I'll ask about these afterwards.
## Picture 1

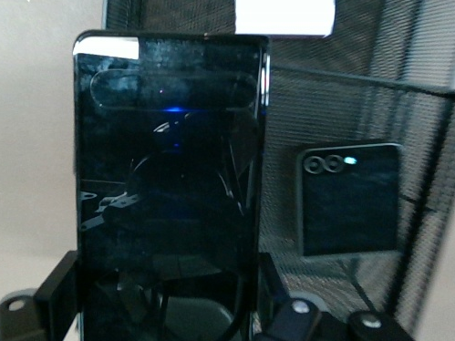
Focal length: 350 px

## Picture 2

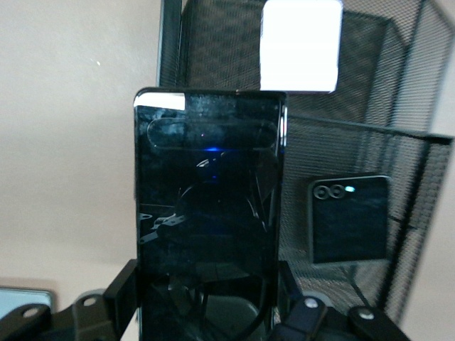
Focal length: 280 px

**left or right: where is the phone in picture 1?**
right

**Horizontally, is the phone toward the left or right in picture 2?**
right

